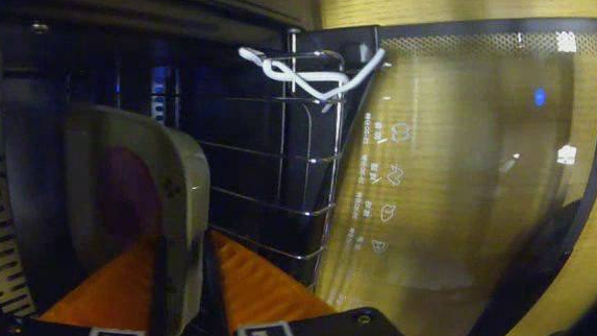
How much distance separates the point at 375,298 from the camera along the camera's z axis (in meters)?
0.205

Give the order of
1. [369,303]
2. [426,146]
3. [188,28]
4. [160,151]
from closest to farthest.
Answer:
[188,28] → [160,151] → [426,146] → [369,303]

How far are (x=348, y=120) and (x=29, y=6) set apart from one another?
0.127 m

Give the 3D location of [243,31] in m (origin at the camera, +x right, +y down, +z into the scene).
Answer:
(-0.020, -0.063, 0.126)

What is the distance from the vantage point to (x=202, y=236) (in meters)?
0.138

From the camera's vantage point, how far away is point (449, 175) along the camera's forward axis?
0.545ft

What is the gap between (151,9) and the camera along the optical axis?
0.278 feet

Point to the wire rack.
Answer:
(281, 166)

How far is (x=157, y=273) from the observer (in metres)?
0.110

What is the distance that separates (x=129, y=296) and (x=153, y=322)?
0.058 ft

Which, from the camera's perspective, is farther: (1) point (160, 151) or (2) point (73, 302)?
(1) point (160, 151)

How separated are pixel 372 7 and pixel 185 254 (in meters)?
0.169

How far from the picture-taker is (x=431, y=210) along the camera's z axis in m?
0.175

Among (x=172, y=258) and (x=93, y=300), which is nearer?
(x=93, y=300)

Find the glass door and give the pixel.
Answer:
(474, 154)

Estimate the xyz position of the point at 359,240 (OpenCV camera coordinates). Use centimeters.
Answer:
(4.0, 5.0, 20.0)

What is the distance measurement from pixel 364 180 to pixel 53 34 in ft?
0.553

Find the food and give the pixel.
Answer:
[128, 199]

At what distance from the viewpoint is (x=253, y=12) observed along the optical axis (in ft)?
0.398

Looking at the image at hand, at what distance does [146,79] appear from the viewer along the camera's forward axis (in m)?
0.192
